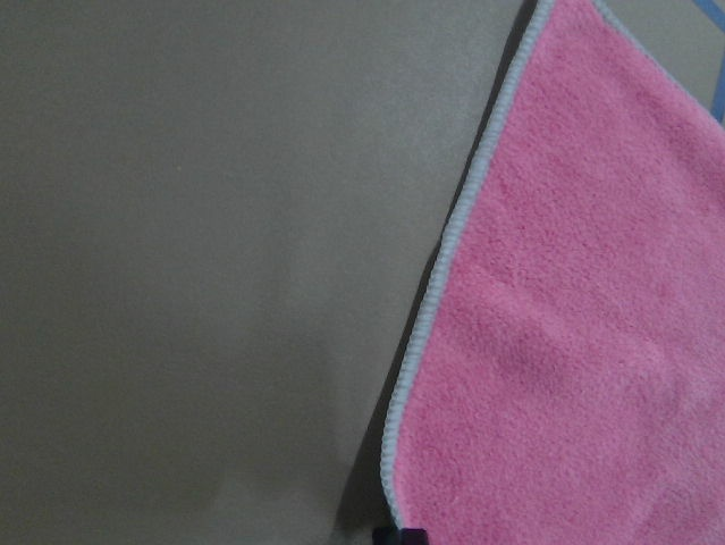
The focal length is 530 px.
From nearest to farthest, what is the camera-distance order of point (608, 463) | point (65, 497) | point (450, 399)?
1. point (65, 497)
2. point (450, 399)
3. point (608, 463)

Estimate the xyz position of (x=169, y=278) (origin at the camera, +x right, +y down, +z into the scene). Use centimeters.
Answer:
(-5.5, 0.2, 15.0)

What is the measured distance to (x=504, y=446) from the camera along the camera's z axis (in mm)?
187

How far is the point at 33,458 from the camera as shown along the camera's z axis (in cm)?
13.4

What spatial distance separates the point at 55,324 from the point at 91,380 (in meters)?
0.018

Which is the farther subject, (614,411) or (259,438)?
(614,411)

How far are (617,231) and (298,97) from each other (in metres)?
0.142

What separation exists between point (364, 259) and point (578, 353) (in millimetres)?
93

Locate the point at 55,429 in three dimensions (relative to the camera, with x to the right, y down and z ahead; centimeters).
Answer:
(-8.0, 4.1, 13.6)

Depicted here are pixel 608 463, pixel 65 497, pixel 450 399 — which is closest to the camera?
pixel 65 497

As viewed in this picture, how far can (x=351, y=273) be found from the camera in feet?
0.568

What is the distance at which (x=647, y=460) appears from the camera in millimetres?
217

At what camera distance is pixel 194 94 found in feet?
0.511

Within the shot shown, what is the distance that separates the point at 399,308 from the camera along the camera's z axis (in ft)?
0.590

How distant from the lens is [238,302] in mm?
158

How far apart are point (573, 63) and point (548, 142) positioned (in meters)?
0.038

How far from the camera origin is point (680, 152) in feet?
0.783

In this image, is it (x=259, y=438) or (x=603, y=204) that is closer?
(x=259, y=438)

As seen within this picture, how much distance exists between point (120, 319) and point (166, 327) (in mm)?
12

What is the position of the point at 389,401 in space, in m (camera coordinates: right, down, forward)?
(0.009, 0.043, 0.176)

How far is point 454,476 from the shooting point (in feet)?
0.581

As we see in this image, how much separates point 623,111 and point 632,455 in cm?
14.4

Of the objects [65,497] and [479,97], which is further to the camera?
[479,97]
